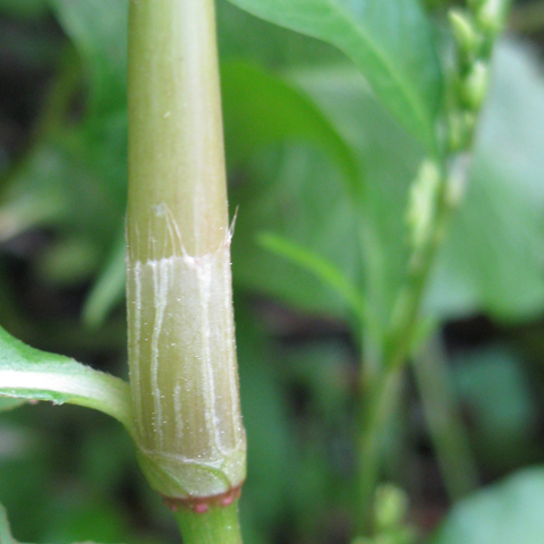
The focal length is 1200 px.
the green flower bud cluster seen at (423, 203) depth ... 0.071 m
camera-nearest of pixel (326, 18) and pixel (70, 7) ... pixel (326, 18)
range to pixel (107, 86) ... 0.087 m
depth to the ocrea sheath seen at (185, 372) ... 0.053 m
